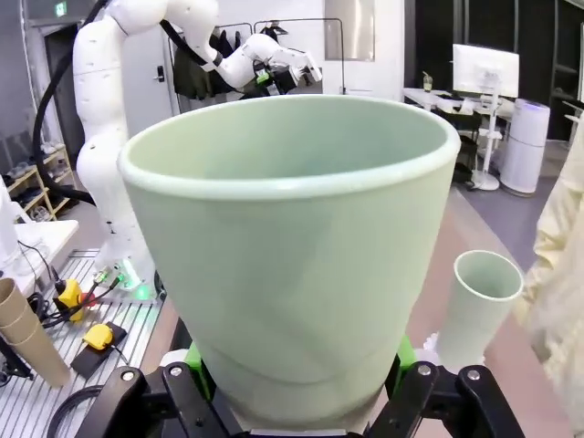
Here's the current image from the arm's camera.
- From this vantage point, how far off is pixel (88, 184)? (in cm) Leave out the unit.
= 58.8
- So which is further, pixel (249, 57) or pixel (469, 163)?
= pixel (469, 163)
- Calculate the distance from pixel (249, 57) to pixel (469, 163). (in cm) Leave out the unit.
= 263.3
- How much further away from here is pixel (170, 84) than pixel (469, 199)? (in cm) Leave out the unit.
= 106.0
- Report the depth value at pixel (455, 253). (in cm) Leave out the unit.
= 60.4
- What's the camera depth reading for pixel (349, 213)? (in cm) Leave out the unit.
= 5.0
